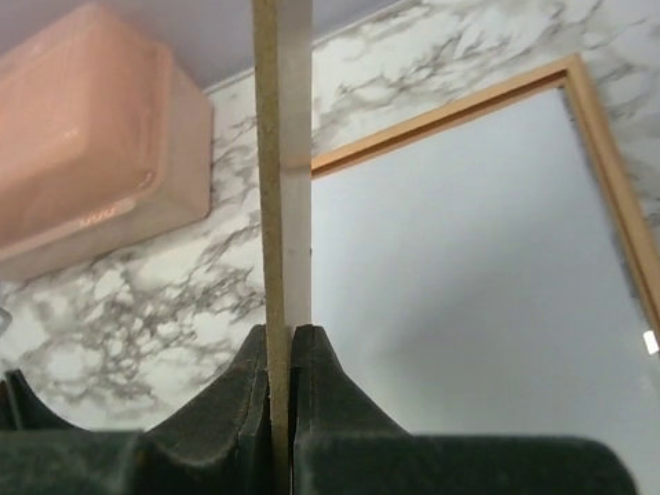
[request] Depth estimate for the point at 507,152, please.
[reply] 53.1 centimetres
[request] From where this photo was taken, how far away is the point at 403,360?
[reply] 50.9 centimetres
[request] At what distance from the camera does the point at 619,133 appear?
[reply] 48.8 centimetres
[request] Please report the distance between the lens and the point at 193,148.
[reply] 67.8 centimetres
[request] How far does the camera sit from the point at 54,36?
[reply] 62.1 centimetres
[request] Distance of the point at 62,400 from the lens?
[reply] 71.1 centimetres
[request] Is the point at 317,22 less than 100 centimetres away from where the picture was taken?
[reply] yes
